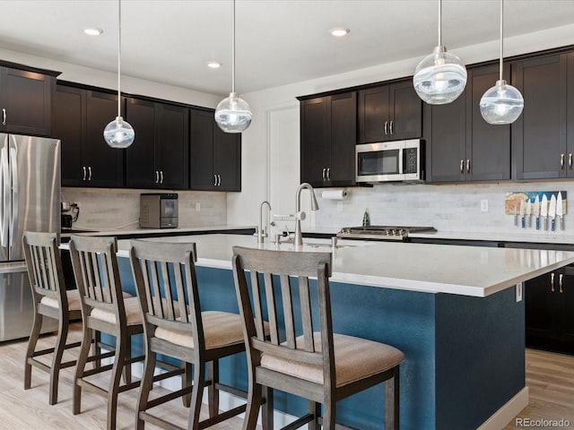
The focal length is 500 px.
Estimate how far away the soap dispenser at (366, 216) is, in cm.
555.5
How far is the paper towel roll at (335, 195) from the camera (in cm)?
568.8
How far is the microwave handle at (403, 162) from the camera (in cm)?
485.4
